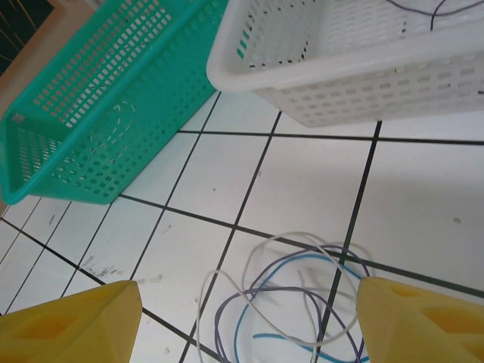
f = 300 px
### For the fingers to point straight at the white basket @ (363, 91), how much horizontal and vertical travel is needed? Use a full sentence.
Before approaching the white basket @ (363, 91), the arm must first move 7.7 centimetres right and 4.0 centimetres up.

### What's the approach-axis offset to the white basket @ (363, 91) from the fingertips? Use a full sentence.
Measured along the approach axis, the fingertips are short of the white basket @ (363, 91) by 13.4 centimetres.

### Give the straight-line distance between the teal basket @ (98, 128) and the tool tip. Use a full sentence.
The Euclidean distance from the gripper fingertips to the teal basket @ (98, 128) is 27.2 centimetres.

